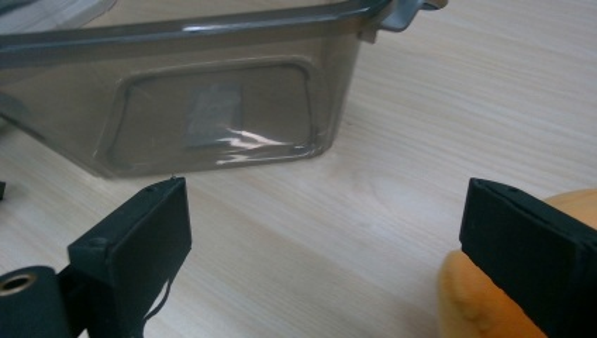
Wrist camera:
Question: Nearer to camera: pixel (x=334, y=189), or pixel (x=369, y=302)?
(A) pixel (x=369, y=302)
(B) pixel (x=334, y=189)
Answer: A

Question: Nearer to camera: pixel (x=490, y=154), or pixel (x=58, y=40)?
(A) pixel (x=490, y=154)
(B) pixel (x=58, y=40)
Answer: B

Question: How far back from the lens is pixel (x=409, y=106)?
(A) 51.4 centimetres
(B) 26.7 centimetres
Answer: B

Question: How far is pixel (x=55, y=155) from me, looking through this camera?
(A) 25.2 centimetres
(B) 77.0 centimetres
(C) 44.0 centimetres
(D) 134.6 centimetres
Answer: A

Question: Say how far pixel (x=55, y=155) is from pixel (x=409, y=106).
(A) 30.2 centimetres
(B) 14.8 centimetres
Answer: A

